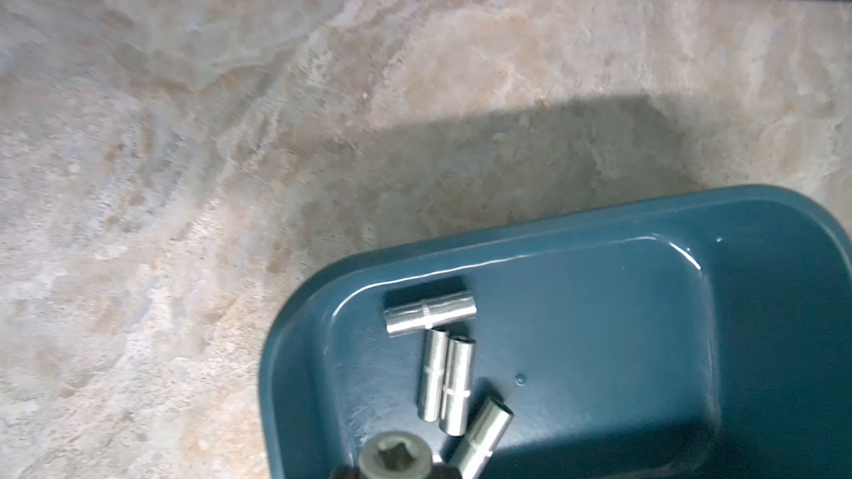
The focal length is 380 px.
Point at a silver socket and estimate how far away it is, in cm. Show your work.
Pixel: (426, 314)
Opposite edges: (385, 323), (475, 304)
Apparent size = √((475 − 385)² + (323 − 304)²) = 92 px
Real size ≈ 4.8 cm
Distance from the camera = focal length × real size ÷ apparent size = 380 × 4.8 ÷ 92 = 19.8 cm
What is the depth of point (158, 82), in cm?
19.8
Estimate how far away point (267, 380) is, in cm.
14.8
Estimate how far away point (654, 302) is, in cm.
21.4
